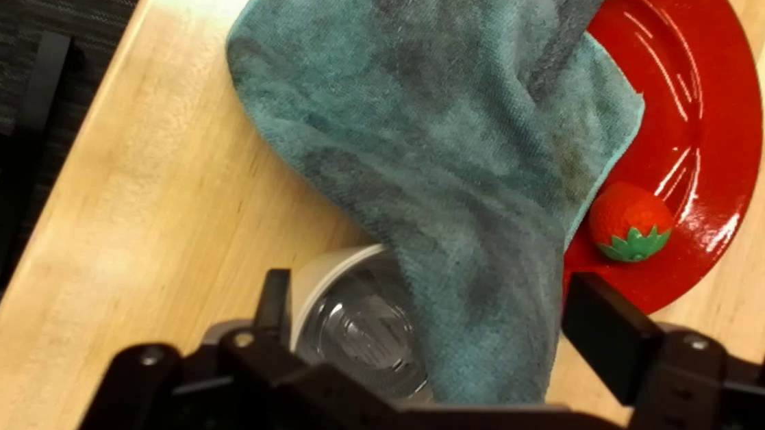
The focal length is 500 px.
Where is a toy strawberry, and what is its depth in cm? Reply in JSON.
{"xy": [631, 220], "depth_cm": 29.4}
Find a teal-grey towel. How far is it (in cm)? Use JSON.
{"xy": [420, 124], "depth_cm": 28.3}
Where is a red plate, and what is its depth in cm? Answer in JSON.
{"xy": [714, 137], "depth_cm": 32.9}
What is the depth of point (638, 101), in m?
0.327
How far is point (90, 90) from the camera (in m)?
1.196
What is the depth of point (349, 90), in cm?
28.3
